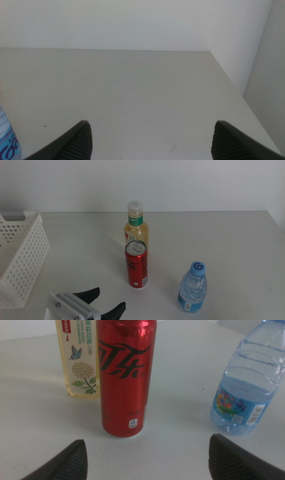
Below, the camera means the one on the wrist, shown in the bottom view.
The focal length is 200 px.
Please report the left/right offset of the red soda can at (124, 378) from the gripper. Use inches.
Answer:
0.9 in left.
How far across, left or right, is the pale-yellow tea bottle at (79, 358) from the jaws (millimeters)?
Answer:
86 mm left.
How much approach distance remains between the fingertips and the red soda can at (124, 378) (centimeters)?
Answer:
9.0 cm.
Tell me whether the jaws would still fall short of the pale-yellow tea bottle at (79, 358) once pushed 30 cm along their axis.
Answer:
Nope.
